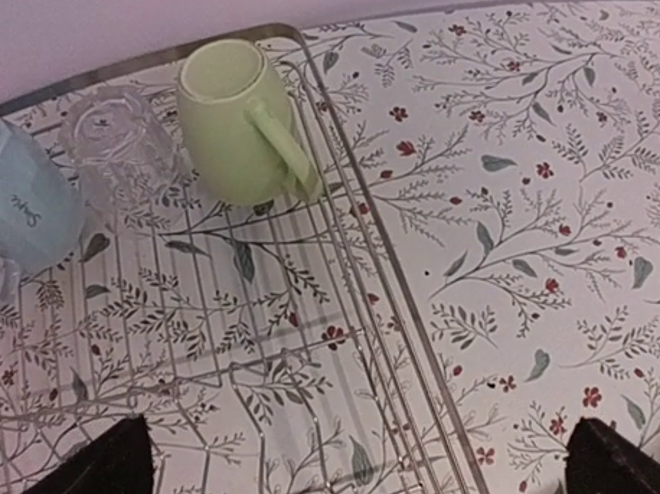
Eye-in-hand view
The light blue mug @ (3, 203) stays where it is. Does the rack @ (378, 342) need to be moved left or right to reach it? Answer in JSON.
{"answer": "left"}

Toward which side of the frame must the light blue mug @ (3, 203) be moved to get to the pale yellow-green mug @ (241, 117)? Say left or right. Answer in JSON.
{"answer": "right"}

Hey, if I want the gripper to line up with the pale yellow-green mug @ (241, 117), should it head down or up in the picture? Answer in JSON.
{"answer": "up"}

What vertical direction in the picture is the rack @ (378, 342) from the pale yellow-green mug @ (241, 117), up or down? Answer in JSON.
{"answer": "down"}

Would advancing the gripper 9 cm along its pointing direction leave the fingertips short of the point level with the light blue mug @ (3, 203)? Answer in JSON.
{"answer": true}

